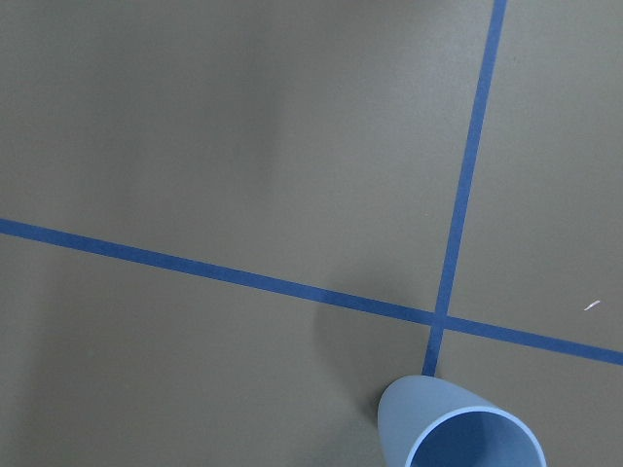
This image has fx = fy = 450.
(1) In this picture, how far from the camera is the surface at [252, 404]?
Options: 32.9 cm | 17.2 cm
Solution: 32.9 cm
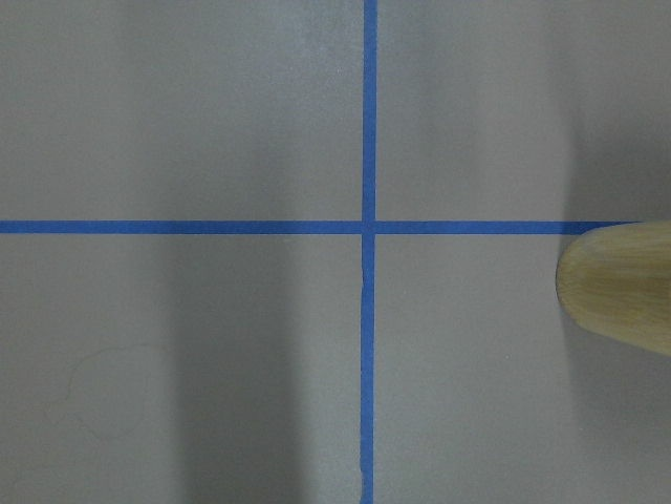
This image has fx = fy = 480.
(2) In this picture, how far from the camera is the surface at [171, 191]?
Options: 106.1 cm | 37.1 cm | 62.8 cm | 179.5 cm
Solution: 37.1 cm
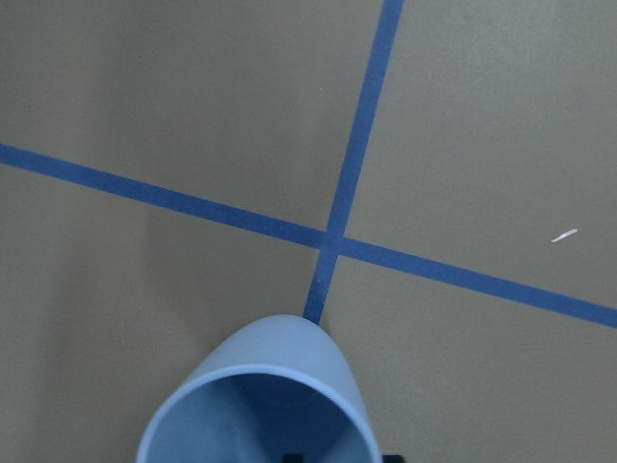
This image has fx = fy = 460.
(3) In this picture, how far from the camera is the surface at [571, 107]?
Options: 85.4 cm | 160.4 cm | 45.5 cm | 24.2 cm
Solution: 24.2 cm
